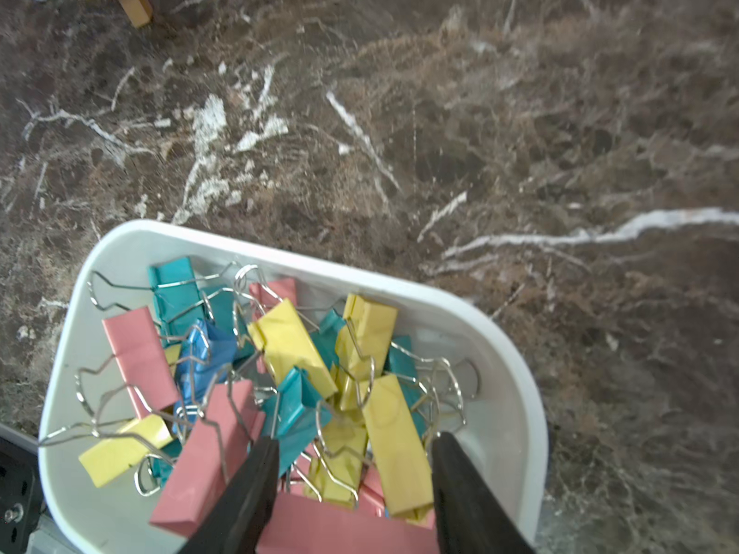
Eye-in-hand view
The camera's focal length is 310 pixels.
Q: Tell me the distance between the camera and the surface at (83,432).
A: 6.9 inches
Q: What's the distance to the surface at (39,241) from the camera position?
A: 11.0 inches
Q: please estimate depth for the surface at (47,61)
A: 12.1 inches
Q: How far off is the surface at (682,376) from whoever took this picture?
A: 6.0 inches
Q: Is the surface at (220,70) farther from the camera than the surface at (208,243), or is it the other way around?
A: the surface at (220,70)
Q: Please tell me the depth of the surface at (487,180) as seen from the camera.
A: 7.2 inches
